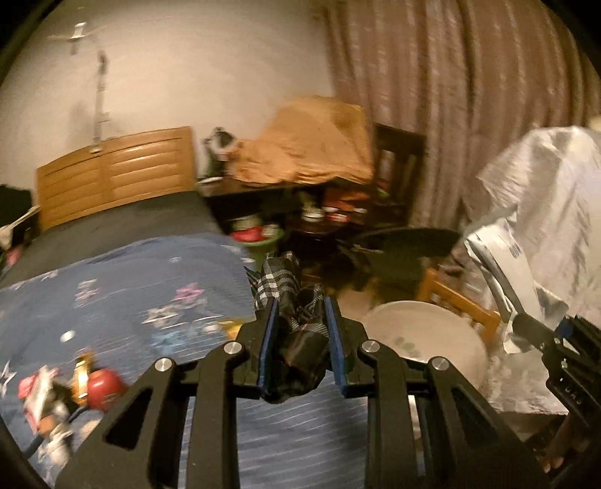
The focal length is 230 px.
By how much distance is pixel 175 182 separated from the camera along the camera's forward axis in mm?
1550

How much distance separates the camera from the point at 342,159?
1371 millimetres

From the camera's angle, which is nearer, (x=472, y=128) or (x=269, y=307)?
(x=269, y=307)

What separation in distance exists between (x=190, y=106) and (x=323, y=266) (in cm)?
163.8

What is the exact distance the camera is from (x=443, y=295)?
0.518 meters

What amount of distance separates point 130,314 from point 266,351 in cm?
51.2

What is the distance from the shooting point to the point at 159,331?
0.366m

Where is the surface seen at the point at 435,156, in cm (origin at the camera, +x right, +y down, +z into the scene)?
(71.7, -50.0, 102.7)

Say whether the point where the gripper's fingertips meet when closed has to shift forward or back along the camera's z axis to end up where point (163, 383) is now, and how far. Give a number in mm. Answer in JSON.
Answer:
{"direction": "back", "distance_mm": 76}

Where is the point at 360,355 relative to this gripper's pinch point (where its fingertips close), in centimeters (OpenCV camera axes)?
(2.1, 0.4, -5.5)

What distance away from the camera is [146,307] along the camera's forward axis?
1.412 feet

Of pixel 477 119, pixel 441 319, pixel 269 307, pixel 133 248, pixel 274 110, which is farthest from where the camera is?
pixel 274 110

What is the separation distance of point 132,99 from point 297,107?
137.3 centimetres

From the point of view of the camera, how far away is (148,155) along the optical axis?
1.374m

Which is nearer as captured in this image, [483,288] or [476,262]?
[476,262]

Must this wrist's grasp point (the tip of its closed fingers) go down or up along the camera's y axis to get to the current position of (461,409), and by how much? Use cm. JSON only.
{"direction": "down", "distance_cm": 1.7}

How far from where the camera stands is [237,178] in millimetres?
1556

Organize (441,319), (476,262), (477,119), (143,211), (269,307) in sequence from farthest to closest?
(143,211)
(477,119)
(441,319)
(476,262)
(269,307)

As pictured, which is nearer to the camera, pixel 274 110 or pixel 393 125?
pixel 393 125

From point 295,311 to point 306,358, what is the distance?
3.6cm

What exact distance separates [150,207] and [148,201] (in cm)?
15.4

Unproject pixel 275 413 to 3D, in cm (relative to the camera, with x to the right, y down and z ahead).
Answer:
(-3.6, 21.3, 24.4)

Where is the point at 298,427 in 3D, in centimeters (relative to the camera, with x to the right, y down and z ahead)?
(-0.6, 22.2, 22.5)

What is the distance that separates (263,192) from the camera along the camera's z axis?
4.487ft

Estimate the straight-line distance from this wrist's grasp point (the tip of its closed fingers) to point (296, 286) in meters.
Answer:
0.026

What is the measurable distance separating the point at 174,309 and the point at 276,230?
101.3cm

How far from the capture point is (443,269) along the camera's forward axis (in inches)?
44.67
